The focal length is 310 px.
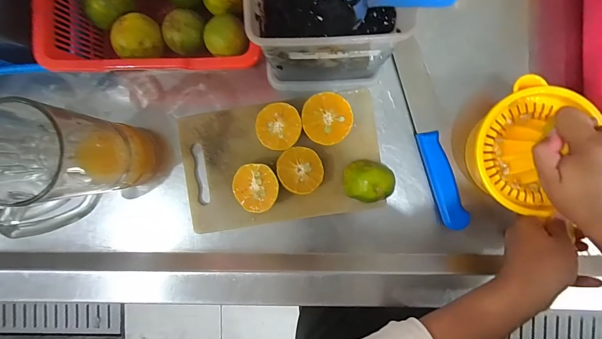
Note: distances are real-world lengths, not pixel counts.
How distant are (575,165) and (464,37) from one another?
19.4 cm

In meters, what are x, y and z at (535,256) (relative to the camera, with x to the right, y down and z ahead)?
(0.213, 0.080, 0.283)

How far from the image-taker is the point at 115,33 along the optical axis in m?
0.338

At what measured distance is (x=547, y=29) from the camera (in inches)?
15.61

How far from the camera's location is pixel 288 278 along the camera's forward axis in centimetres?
38.1

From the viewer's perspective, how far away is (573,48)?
14.87 inches

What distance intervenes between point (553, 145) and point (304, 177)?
0.240 meters

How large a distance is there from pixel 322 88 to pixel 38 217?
333mm

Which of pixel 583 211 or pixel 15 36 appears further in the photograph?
pixel 15 36

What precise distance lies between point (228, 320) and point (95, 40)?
4.198ft

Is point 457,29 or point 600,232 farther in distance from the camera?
point 457,29

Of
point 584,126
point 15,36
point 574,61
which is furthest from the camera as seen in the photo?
point 574,61

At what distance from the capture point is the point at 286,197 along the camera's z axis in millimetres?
380

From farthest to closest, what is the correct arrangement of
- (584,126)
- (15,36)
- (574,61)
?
(574,61) > (15,36) > (584,126)

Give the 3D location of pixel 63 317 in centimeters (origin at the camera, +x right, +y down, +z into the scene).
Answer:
(-114.4, 71.0, 149.3)

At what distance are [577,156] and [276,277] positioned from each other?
323 millimetres

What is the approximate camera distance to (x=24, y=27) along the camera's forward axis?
0.308 m

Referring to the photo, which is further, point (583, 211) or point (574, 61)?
point (574, 61)

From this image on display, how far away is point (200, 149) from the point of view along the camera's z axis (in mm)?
391

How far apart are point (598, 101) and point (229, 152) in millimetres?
423

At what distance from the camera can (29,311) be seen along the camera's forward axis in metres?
1.480

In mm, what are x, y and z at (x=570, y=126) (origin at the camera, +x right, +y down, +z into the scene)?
(236, -38, 271)

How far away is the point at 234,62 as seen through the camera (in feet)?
1.012
